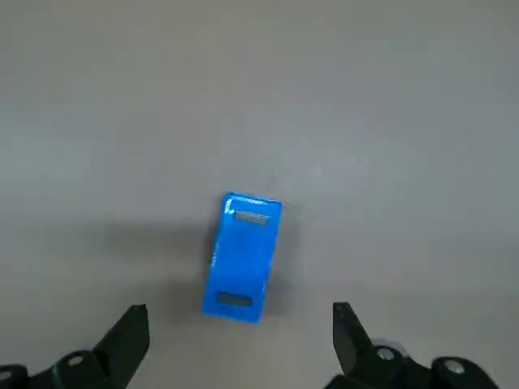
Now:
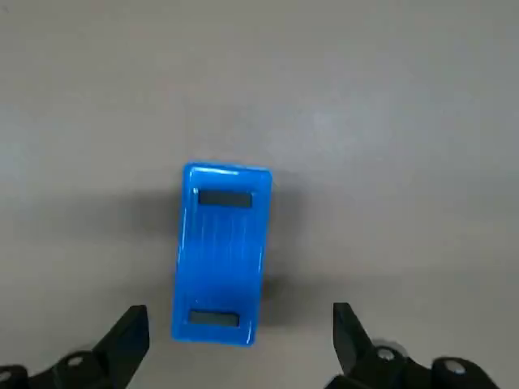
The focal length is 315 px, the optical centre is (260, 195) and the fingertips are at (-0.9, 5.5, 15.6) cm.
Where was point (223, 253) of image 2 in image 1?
[245, 255]
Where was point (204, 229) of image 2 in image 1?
[234, 239]
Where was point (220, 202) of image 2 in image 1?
[246, 221]
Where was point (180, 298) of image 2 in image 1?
[212, 284]
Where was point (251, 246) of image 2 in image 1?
[264, 253]
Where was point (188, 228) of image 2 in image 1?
[224, 237]
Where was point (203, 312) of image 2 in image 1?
[227, 294]
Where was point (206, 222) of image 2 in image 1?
[236, 234]
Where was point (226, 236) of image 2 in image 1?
[248, 244]
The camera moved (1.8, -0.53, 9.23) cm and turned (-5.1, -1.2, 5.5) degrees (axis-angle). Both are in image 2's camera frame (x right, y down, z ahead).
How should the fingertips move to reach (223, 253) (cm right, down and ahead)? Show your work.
In image 1: (245, 255)
Lens distortion: small
Without the rotation = (245, 255) rotated by (5.1, 1.2, -5.5) degrees = (256, 227)
Shift in x = 256 - 223 = 33 px
Pixels from centre = 256 - 260 = -4 px
Depth = (focal length * move right - pixels from centre * move ahead) / shift = (315 * 1.8 - (-4) * 9.23) / 33 = (567 - (-36.92)) / 33 = 603.92 / 33 = 18.3 cm
Right of the camera = (x - centre x) * depth / focal length = (223 - 260) * 18.3 / 315 = -2.1 cm
Down from the camera = (y - centre y) * depth / focal length = (253 - 195) * 18.3 / 315 = 3.4 cm
Offset = (right, down, depth) - fingertips = (-2.1, 3.4, 18.3) - (-0.9, 5.5, 15.6) = (-1.2, -2.1, 2.7) cm
Would closing now pinch that exact spot? no
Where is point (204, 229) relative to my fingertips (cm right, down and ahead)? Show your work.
In image 1: (234, 239)
Lens distortion: small
Without the rotation = (234, 239) rotated by (5.1, 1.2, -5.5) degrees = (244, 213)
Shift in x = 244 - 204 = 40 px
Pixels from centre = 244 - 260 = -16 px
Depth = (focal length * move right - pixels from centre * move ahead) / shift = (315 * 1.8 - (-16) * 9.23) / 40 = (567 - (-147.68)) / 40 = 714.68 / 40 = 17.9 cm
Right of the camera = (x - centre x) * depth / focal length = (204 - 260) * 17.9 / 315 = -3.2 cm
Down from the camera = (y - centre y) * depth / focal length = (229 - 195) * 17.9 / 315 = 1.9 cm
Offset = (right, down, depth) - fingertips = (-3.2, 1.9, 17.9) - (-0.9, 5.5, 15.6) = (-2.3, -3.6, 2.3) cm
Would closing now pinch that exact spot? no
